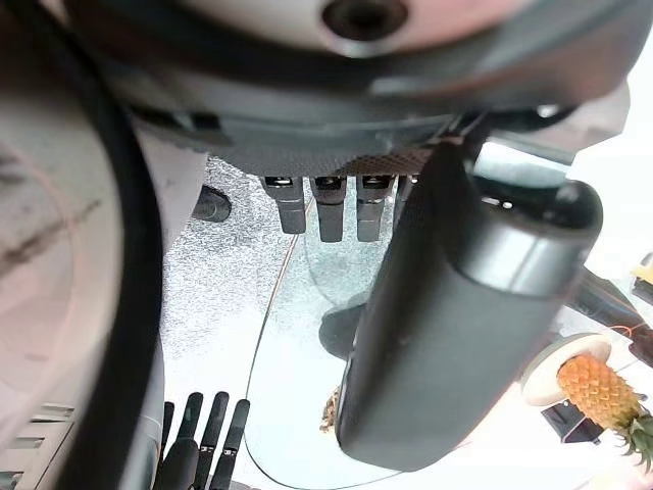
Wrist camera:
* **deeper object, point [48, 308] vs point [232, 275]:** point [232, 275]
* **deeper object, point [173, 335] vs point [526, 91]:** point [173, 335]
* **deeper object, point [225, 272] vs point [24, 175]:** point [225, 272]
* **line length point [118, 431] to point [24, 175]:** 3 inches
